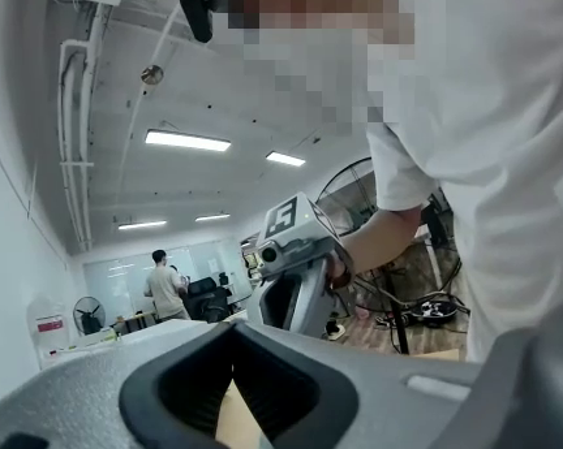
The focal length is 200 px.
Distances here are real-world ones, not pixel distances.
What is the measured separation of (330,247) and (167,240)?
590.7 centimetres

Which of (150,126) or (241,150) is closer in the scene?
(150,126)

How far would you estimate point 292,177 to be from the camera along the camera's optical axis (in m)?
6.224

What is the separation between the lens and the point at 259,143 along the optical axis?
174.54 inches

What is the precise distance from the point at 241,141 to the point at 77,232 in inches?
155.53

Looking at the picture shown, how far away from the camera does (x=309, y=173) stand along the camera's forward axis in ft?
19.346

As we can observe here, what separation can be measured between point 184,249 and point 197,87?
4431 mm

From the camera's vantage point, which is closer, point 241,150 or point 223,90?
point 223,90

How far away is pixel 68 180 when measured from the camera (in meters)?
1.462

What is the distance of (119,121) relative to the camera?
2109 mm

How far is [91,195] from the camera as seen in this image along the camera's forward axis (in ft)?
10.225

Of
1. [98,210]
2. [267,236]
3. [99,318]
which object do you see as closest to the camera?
[267,236]

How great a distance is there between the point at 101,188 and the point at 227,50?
149.14 inches

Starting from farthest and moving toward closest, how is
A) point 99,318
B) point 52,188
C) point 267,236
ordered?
point 99,318 → point 52,188 → point 267,236

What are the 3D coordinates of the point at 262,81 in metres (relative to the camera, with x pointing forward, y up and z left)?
(2.732, 2.269, 0.193)

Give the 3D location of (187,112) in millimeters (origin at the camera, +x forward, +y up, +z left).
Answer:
(2670, 1852, 1437)

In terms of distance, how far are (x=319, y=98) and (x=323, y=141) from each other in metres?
1.598

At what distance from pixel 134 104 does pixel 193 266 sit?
4.550 m

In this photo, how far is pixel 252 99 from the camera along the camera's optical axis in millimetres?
3040

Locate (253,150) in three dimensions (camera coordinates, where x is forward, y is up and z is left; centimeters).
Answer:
(457.8, 180.8, 62.8)

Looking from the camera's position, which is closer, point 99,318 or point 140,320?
point 99,318

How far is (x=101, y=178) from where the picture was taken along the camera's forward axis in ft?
9.564

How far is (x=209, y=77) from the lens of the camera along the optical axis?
226.5 centimetres
